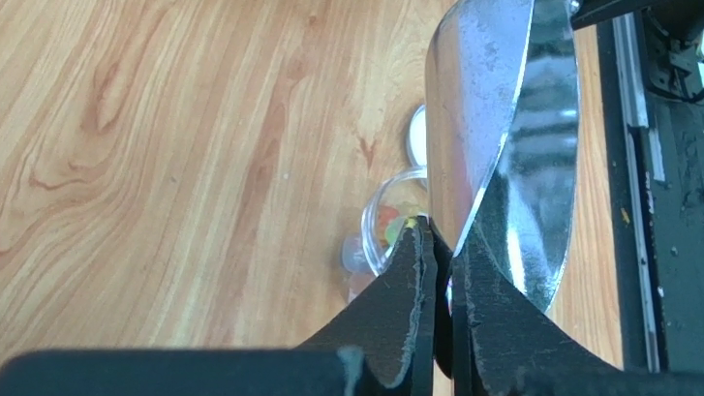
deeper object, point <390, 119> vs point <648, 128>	Point <648, 128>
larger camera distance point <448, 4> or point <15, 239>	Point <448, 4>
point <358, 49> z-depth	46.8 centimeters
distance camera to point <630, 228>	48.5 centimeters
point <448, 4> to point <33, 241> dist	35.3 centimeters
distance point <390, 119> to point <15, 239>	23.3 centimeters
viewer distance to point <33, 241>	34.1 centimeters
